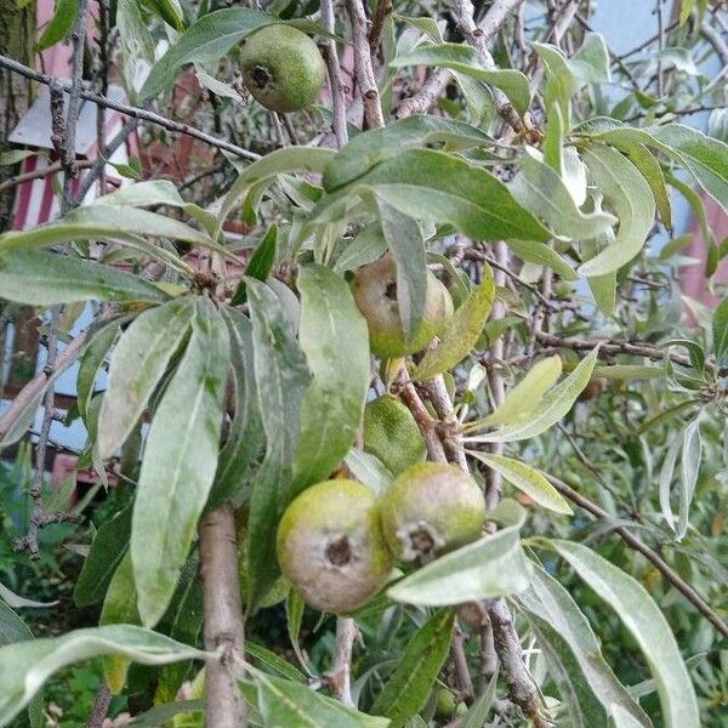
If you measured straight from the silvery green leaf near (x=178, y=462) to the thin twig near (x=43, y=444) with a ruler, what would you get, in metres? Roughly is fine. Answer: The distance is about 0.20m.
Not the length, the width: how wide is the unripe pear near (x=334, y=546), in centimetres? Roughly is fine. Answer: About 3cm across.
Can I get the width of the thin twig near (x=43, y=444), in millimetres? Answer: 5mm wide.
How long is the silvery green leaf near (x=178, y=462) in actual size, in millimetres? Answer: My estimate is 73mm.
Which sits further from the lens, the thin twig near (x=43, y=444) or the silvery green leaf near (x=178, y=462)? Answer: The thin twig is deeper.
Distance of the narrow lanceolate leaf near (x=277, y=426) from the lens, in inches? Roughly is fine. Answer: Looks like 13in.
